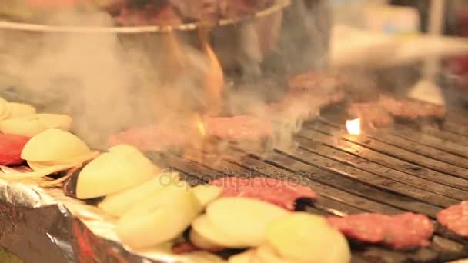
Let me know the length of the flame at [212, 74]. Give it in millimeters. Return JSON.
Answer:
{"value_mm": 101}
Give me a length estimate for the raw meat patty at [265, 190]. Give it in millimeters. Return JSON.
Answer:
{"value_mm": 91}
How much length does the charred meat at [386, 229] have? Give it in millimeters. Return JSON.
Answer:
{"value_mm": 83}
